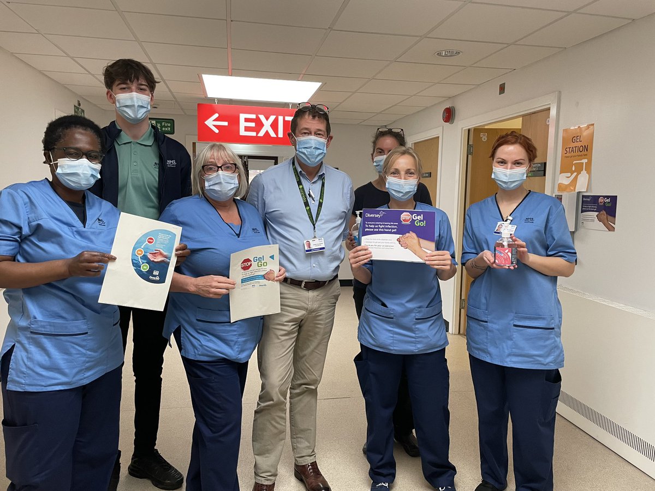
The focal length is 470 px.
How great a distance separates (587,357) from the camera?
2926 millimetres

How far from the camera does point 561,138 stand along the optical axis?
11.2 feet

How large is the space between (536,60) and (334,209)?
256 cm

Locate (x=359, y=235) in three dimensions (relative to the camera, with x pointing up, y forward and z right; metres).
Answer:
(0.04, 2.03, 0.14)

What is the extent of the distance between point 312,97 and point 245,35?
2.05 m

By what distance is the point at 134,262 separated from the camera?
1507 millimetres

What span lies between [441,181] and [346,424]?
129 inches

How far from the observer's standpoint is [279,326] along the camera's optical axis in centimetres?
204

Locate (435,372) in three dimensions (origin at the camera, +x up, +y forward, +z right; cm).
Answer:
(-57, 210, 49)

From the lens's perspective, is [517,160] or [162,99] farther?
[162,99]

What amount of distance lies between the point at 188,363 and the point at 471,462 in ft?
5.50

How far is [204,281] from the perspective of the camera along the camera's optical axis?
1663 millimetres

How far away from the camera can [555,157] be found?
343 centimetres

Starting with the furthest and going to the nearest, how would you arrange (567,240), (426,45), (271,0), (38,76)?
(38,76)
(426,45)
(271,0)
(567,240)

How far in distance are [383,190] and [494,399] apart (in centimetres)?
119

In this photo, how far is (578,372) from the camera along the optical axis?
3010 millimetres

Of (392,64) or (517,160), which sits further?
(392,64)

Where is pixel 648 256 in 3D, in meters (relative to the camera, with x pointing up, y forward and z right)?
(-0.06, 2.68, 1.84)

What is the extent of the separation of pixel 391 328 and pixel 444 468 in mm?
730

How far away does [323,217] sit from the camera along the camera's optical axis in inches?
82.3

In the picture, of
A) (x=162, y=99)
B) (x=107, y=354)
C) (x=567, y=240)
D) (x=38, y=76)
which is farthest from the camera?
(x=162, y=99)

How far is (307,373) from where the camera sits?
7.24ft

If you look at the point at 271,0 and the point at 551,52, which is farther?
the point at 551,52
